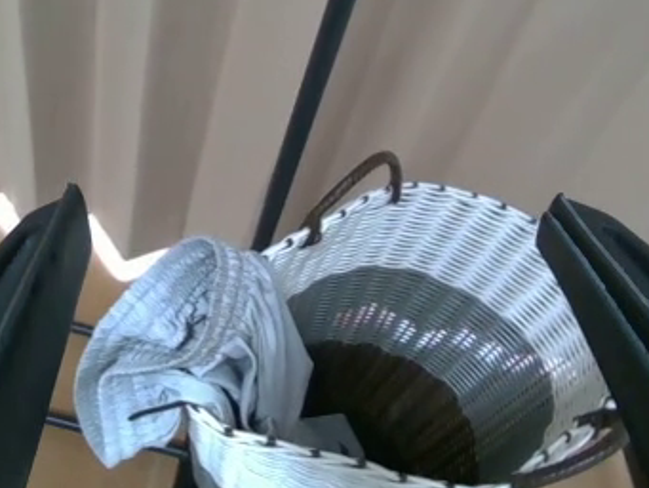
The distance from the camera to the surface at [541, 334] is 80.4 cm.
From where the picture was taken, the surface at [648, 203] is about 103.2 cm away.
The estimated depth of the surface at [467, 347] from the camera is 87.1 cm.
The distance separating the surface at [425, 54] and the surface at [88, 162] is roughly 52.8 cm.
The picture puts the surface at [425, 54] at a depth of 83.2 cm.
The depth at the surface at [429, 353] is 89.6 cm.
The distance of the surface at [459, 405] from the surface at [648, 203] is about 45.4 cm.
The surface at [88, 162] appears at a camera distance of 94.9 cm.
